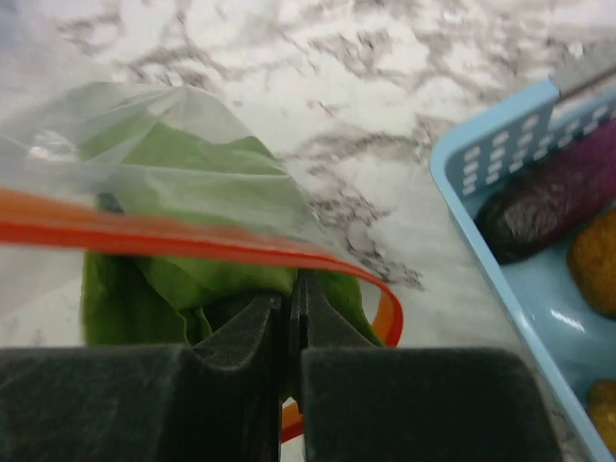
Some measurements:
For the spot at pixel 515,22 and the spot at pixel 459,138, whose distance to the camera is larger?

spot at pixel 515,22

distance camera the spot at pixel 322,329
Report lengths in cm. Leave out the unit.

8.8

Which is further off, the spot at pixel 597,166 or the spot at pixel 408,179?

spot at pixel 408,179

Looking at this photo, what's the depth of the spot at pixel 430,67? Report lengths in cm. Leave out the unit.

27.5

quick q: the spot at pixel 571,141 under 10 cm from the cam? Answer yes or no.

no

